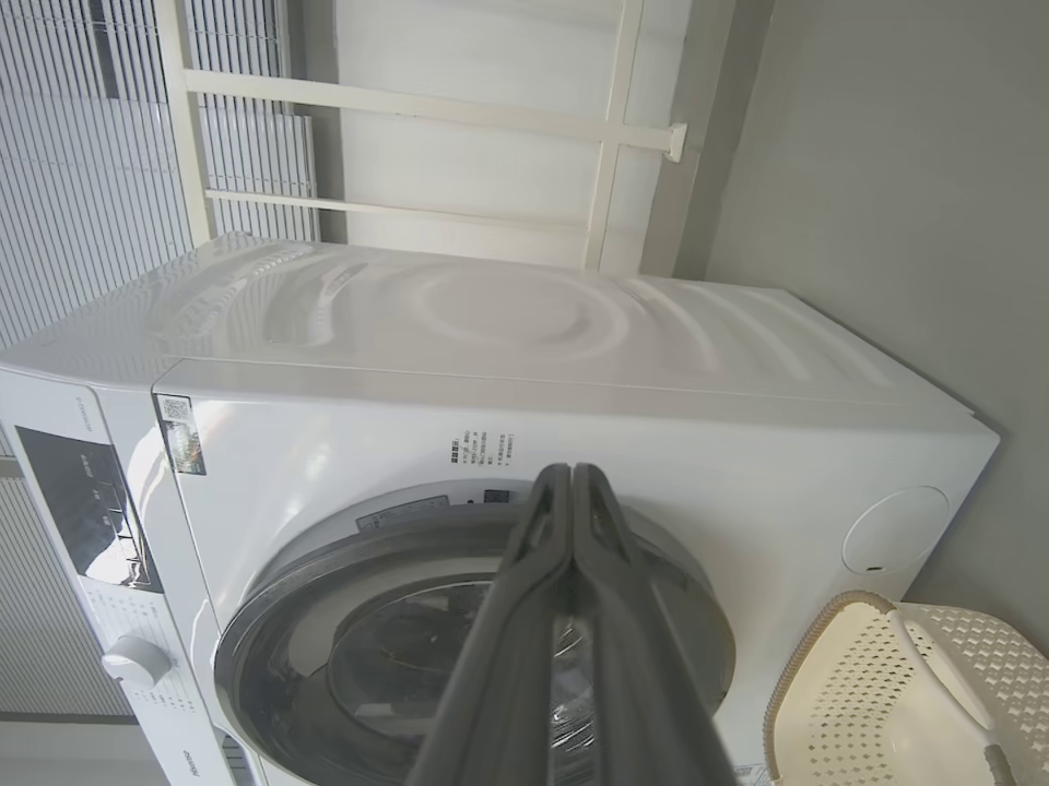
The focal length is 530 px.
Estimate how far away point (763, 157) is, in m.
0.879
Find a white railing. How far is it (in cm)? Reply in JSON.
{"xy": [609, 132], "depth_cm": 99.5}
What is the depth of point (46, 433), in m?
0.373
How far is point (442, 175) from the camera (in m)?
1.041
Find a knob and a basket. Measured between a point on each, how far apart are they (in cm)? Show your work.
Knob: pixel (133, 662), depth: about 46.4 cm
Basket: pixel (958, 697), depth: about 35.3 cm
Offset in the image plane: about 65.1 cm
Depth offset = 46.4 - 35.3 = 11.1 cm
Straight-line distance = sqrt(offset in the image plane^2 + depth offset^2) = sqrt(65.1^2 + 11.1^2) = 66.0 cm
